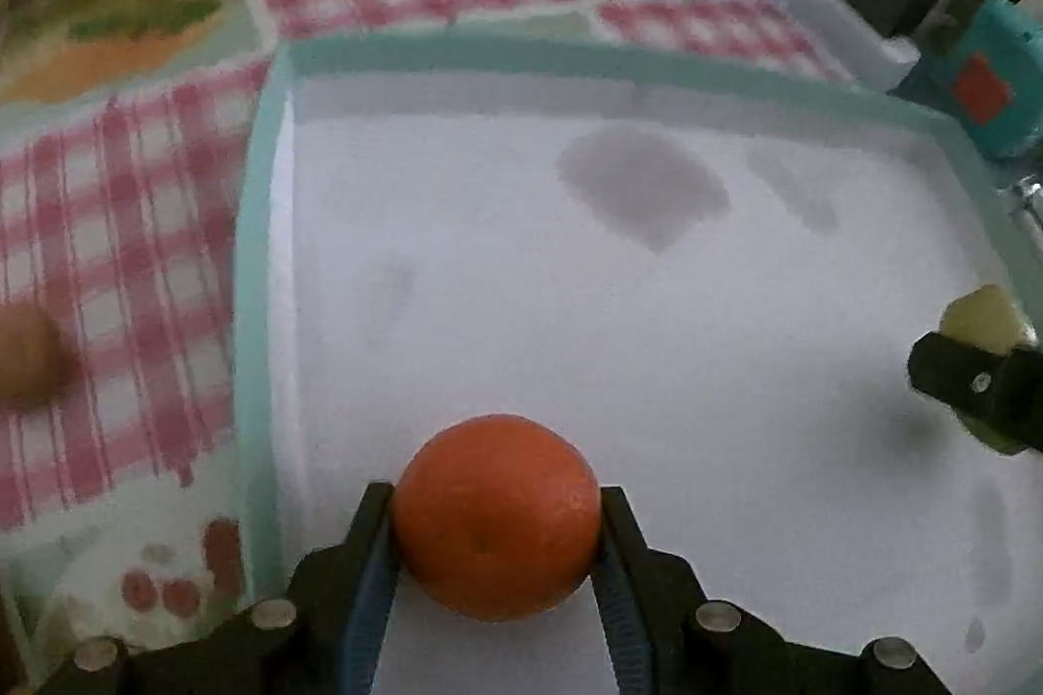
Input: Direction check: does moving the white tray at (687, 264) to the orange at (495, 512) mean going left or right in the image? Return JSON.
Output: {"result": "left"}
Input: Is the orange at (495, 512) narrower than a width of 2 cm? Return JSON.
Output: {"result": false}
Input: Image question: is the orange at (495, 512) up or down from the white tray at (687, 264)? Return JSON.
Output: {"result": "down"}
Input: Imagine the robot picked up the orange at (495, 512) and placed it at the white tray at (687, 264). Would it have moved the object closer to the camera or farther from the camera? Return JSON.
Output: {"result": "farther"}
